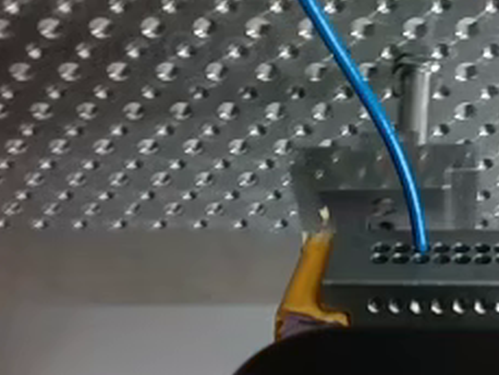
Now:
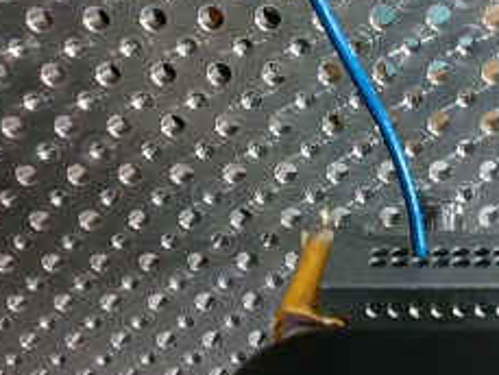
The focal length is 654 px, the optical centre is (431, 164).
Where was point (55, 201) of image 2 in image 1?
[34, 54]
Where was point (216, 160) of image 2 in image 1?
[186, 15]
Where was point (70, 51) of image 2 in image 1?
out of view
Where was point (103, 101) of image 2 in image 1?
out of view
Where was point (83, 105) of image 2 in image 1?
out of view
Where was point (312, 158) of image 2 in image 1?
[283, 13]
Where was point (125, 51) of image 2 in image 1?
out of view
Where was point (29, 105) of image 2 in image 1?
out of view
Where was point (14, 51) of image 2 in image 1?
out of view
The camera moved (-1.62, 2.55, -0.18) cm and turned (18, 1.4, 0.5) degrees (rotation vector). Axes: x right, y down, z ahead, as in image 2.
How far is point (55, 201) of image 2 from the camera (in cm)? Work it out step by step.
In image 1: (34, 54)
Lens distortion: small
Without the rotation = (34, 54) rotated by (-18, -1.4, -0.5) degrees = (13, 265)
Parallax in y = 265 − 201 = 64 px
Pixels from centre = 265 − 164 = 101 px
Depth = (focal length × move down − pixels from centre × move ahead) / parallax = (654 × 2.55 − 101 × (-0.18)) / 64 = (1667.7 − (-18.18)) / 64 = 1685.88 / 64 = 26.3 cm
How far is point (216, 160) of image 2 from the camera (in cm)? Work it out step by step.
In image 1: (186, 15)
Lens distortion: small
Without the rotation = (186, 15) rotated by (-18, -1.4, -0.5) degrees = (172, 225)
Parallax in y = 225 − 160 = 65 px
Pixels from centre = 225 − 164 = 61 px
Depth = (focal length × move down − pixels from centre × move ahead) / parallax = (654 × 2.55 − 61 × (-0.18)) / 65 = (1667.7 − (-10.98)) / 65 = 1678.68 / 65 = 25.8 cm
